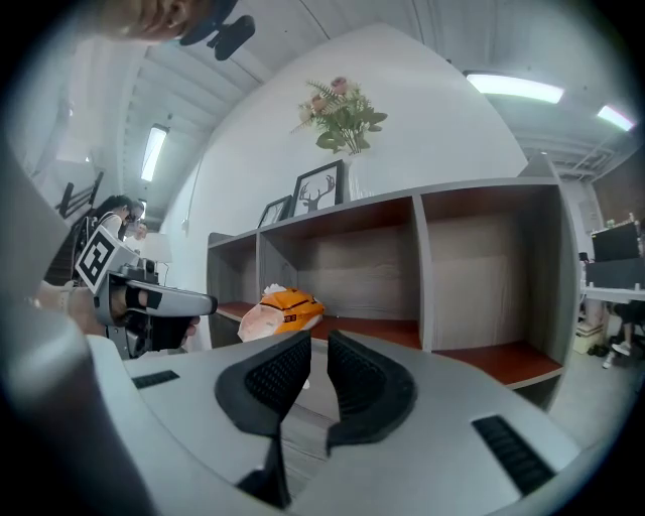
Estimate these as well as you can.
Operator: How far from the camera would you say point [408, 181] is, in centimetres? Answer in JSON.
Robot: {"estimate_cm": 30}
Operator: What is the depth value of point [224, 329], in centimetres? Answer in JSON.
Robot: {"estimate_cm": 49}
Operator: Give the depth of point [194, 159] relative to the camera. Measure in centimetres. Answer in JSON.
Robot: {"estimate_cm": 166}
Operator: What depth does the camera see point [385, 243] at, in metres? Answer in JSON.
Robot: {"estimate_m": 0.32}
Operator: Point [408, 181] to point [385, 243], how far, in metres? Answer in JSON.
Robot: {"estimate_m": 0.15}
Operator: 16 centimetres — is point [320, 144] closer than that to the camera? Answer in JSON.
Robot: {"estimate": false}
